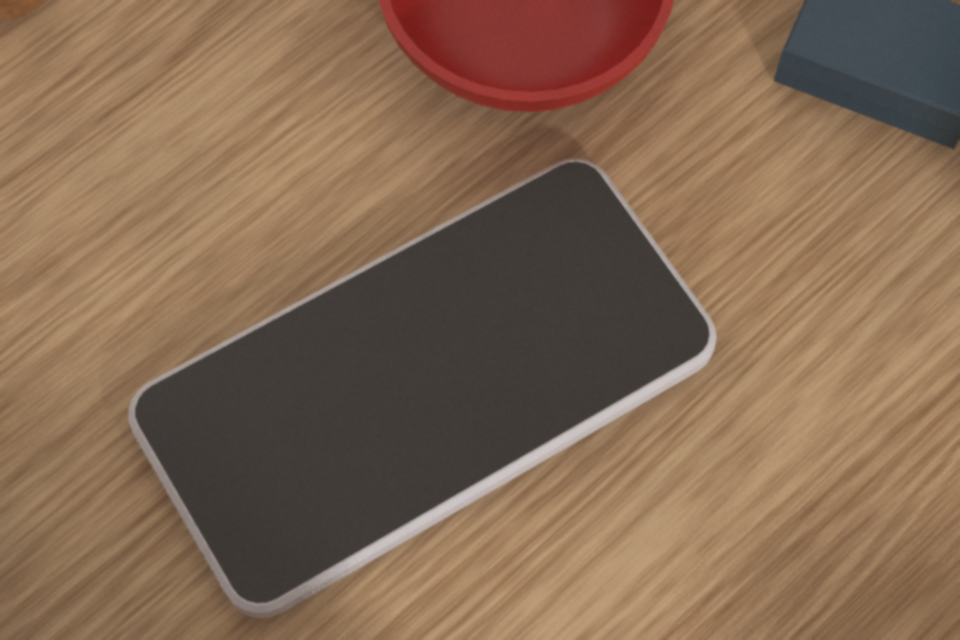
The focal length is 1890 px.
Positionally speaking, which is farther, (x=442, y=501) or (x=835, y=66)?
(x=835, y=66)

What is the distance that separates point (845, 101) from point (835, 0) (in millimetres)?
29

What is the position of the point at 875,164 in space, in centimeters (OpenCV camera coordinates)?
(11.3, -4.4, 53.9)

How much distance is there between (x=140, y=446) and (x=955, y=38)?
25.3cm

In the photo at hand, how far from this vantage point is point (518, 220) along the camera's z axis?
52.1 centimetres

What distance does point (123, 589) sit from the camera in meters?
0.485

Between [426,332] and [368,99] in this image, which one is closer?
[426,332]

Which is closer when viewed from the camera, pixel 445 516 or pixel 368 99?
pixel 445 516

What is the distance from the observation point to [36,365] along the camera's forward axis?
1.672ft

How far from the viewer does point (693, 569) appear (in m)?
0.489

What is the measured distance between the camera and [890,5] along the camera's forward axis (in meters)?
0.539

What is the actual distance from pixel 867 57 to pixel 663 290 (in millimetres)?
91

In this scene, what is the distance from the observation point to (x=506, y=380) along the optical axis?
0.501 meters

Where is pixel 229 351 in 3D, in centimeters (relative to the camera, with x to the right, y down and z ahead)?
(-6.7, 0.8, 50.3)

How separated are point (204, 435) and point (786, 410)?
15.5 cm

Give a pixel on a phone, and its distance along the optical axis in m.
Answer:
[418,384], 0.500 m

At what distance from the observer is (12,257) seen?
1.715 ft

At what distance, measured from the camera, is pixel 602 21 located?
1.810 ft
